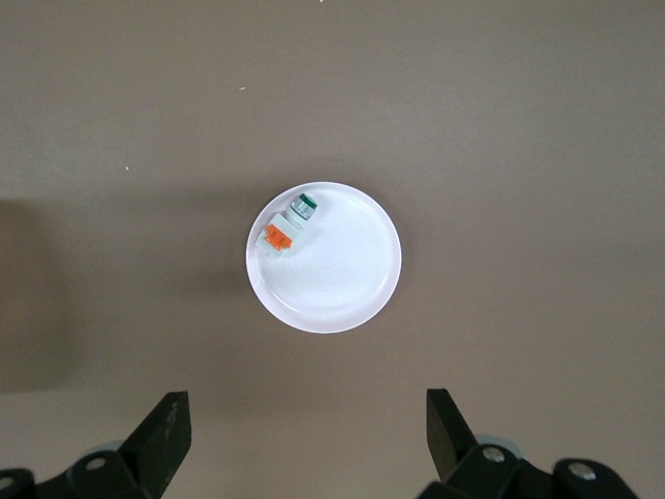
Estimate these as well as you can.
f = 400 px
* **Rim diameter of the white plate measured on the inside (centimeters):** 17.4
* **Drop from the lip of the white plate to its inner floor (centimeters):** 1.5
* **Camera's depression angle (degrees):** 78
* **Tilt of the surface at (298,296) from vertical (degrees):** 87
